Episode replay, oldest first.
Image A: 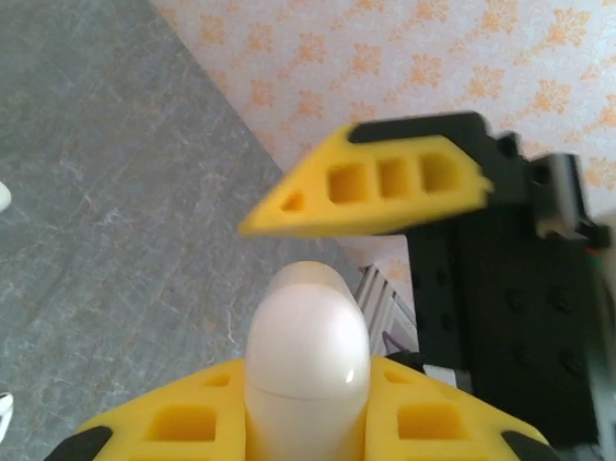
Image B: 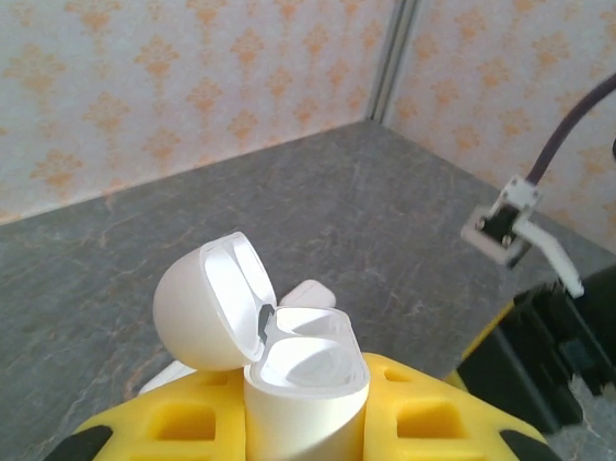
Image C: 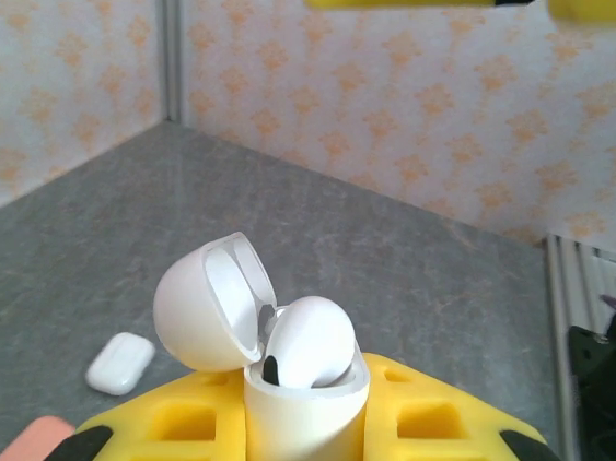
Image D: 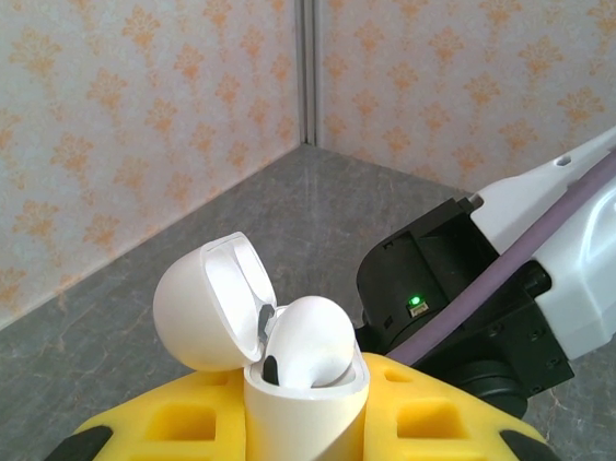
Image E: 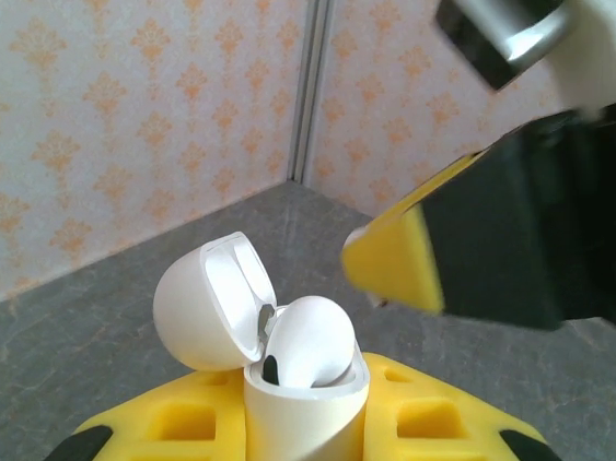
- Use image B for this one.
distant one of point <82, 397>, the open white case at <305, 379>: Point <82, 397>.
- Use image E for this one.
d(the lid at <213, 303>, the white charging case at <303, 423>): 22 millimetres.
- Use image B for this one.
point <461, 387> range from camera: 250 millimetres.
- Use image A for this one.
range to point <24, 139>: 423 millimetres.
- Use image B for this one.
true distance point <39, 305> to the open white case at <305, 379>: 431 millimetres.
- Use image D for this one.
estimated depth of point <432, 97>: 754 millimetres.
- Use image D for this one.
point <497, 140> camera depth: 725 millimetres.
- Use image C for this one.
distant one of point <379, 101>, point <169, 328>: Point <379, 101>.
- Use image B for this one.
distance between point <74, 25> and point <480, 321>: 557 millimetres.
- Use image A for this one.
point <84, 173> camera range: 458 millimetres.
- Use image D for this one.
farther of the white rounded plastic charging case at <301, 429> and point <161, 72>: Point <161, 72>.
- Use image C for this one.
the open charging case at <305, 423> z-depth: 63 millimetres.
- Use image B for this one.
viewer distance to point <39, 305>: 411 millimetres.
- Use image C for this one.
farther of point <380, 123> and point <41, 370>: Point <380, 123>.
